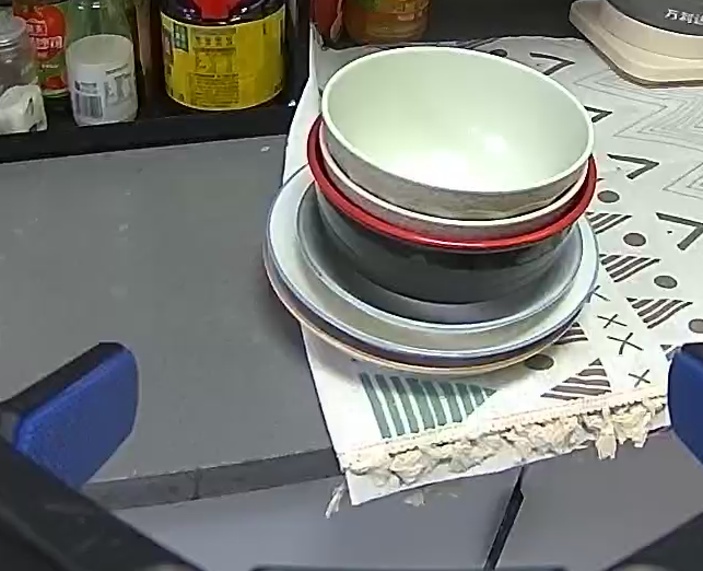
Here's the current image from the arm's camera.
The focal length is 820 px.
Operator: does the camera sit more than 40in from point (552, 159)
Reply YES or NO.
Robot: NO.
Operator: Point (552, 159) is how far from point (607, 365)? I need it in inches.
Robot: Approx. 5.1in.
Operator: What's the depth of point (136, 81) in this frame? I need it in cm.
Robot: Approx. 61.0cm.
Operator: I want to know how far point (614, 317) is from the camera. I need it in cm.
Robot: Approx. 49.9cm.
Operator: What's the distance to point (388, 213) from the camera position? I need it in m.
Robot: Approx. 0.403m.
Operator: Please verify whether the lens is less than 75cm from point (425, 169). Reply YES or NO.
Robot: YES.
